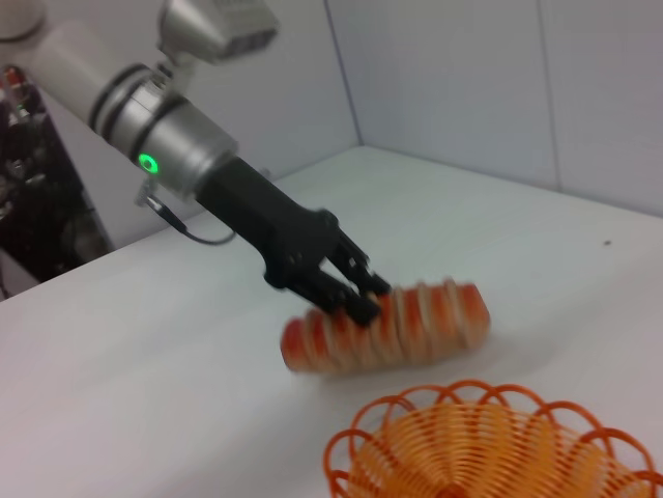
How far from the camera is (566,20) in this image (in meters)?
0.552

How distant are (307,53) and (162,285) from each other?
1.376 feet

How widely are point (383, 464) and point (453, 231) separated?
320mm

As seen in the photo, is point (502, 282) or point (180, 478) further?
point (502, 282)

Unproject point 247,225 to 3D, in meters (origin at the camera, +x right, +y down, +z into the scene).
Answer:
(-0.056, -0.015, 0.385)

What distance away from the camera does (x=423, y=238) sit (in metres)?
0.640

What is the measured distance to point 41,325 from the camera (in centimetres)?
72.4

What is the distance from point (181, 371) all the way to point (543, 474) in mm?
324

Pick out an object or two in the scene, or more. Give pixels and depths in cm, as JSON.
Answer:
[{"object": "loaf", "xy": [388, 327], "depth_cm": 41.8}]

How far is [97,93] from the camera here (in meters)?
0.368

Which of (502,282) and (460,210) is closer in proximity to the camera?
(502,282)

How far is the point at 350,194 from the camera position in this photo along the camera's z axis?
0.821 m

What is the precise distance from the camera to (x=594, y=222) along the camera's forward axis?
56.8 centimetres

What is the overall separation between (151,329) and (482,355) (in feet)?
1.135

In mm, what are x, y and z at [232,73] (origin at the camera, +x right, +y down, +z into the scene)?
(-149, -250, 888)

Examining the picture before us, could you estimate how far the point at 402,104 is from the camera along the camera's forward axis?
0.855m

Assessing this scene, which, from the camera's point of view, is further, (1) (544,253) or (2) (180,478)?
(1) (544,253)

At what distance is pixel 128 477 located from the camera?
438mm
